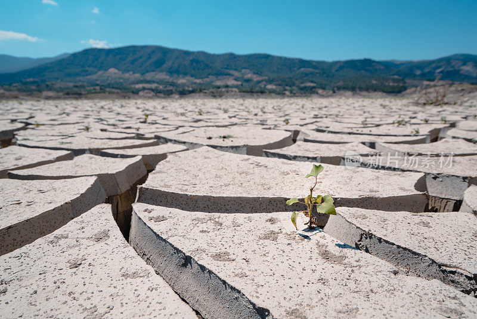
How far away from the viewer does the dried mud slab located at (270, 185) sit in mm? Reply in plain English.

The dried mud slab located at (270, 185) sits about 640 millimetres away.

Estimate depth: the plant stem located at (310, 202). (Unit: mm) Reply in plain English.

The camera is 502 millimetres from the plant stem located at (310, 202).

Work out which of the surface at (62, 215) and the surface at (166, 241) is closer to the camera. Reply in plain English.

Going with the surface at (166, 241).

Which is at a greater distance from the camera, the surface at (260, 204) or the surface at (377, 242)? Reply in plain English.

The surface at (260, 204), I'd say.

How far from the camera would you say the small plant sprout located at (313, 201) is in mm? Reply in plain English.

513 millimetres or so.

